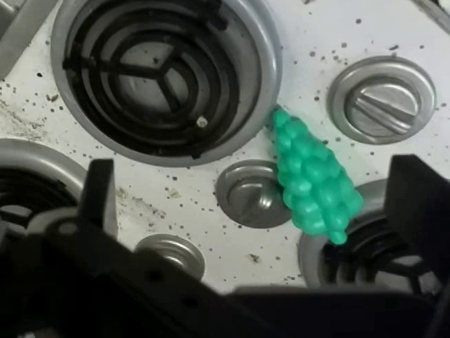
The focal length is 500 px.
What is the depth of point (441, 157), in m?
0.29
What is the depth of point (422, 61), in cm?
26.2
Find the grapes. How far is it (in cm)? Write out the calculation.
Position in the image: (315, 175)
Edge pixels: (271, 117), (346, 240)
Apparent span = sqrt((346 - 271)**2 + (240 - 117)**2) = 144 px
Physical span ~ 8.4 cm
Distance from the camera = focal length * physical span / apparent span = 500 * 8.4 / 144 = 29.2 cm
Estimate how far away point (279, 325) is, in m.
0.08
